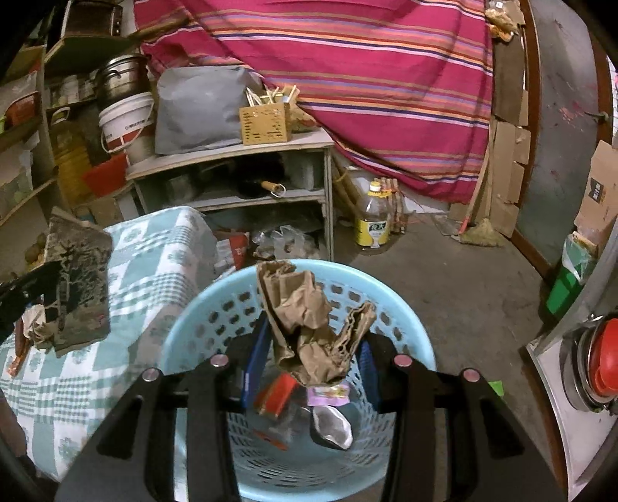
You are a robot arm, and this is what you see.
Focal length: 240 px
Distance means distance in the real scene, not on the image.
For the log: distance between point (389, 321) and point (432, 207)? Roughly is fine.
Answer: 52 inches
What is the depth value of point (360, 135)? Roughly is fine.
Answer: 38 inches
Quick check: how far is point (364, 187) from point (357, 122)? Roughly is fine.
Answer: 14 inches
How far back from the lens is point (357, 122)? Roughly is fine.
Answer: 37 inches
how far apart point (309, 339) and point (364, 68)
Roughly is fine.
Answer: 43 inches
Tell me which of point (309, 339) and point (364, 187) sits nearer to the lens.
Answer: point (309, 339)
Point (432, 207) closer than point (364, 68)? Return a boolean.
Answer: false
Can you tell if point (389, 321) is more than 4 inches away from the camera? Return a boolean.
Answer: true
